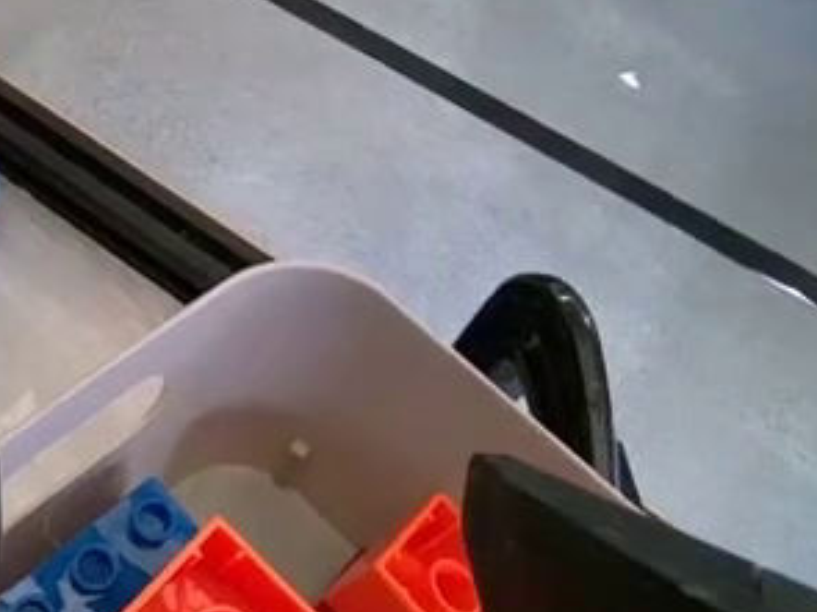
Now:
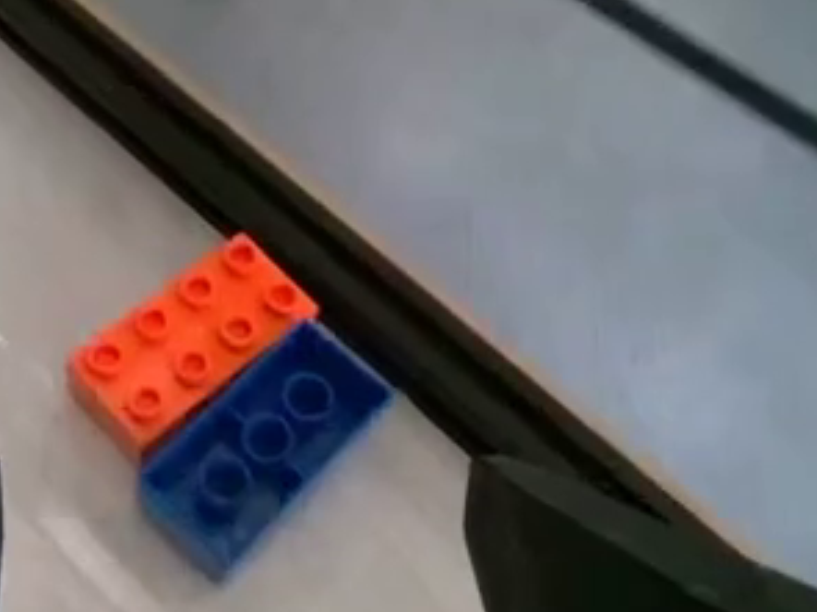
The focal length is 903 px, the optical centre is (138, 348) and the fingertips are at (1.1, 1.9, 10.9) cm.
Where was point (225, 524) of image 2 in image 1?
out of view
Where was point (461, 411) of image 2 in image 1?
[80, 199]
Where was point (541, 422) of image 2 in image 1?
[142, 198]
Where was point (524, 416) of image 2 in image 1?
[128, 195]
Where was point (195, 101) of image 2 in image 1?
out of view
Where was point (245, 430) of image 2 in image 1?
out of view
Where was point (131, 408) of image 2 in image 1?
out of view
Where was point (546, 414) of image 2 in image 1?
[145, 190]
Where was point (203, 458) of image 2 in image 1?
out of view
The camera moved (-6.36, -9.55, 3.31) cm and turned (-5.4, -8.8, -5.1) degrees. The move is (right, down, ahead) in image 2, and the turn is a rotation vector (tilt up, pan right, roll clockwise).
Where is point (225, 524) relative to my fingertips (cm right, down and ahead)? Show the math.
In image 1: out of view, so can't triangulate
Depth ≈ 22.7 cm
Right of the camera = (x - centre x) · depth / focal length = (225 - 138) · 22.7 / 903 = 2.2 cm
Down from the camera = (y - centre y) · depth / focal length = (524 - 348) · 22.7 / 903 = 4.4 cm
Offset = (right, down, depth) - fingertips = (2.2, 4.4, 22.7) - (1.1, 1.9, 10.9) = (1.1, 2.5, 11.8) cm
Would the fingertips close on that exact spot? no
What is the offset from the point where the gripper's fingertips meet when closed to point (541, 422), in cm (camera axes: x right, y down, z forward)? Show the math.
In image 1: (142, 198)
Lens distortion: small
Corrected for the turn = (142, 198) rotated by (5.4, 8.8, 5.1) degrees = (301, 113)
Shift in y = 113 - 422 = -309 px
Pixels from centre = 113 - 348 = -235 px
Depth = (focal length · move down - pixels from centre · move ahead) / shift = (903 · (-9.55) - (-235) · 3.31) / (-309) = (-8623.65 - (-777.85)) / (-309) = -7845.8 / (-309) = 25.4 cm
Right of the camera = (x - centre x) · depth / focal length = (541 - 138) · 25.4 / 903 = 11.3 cm
Down from the camera = (y - centre y) · depth / focal length = (422 - 348) · 25.4 / 903 = 2.1 cm
Offset = (right, down, depth) - fingertips = (11.3, 2.1, 25.4) - (1.1, 1.9, 10.9) = (10.2, 0.2, 14.5) cm
Would the fingertips close on that exact spot? no
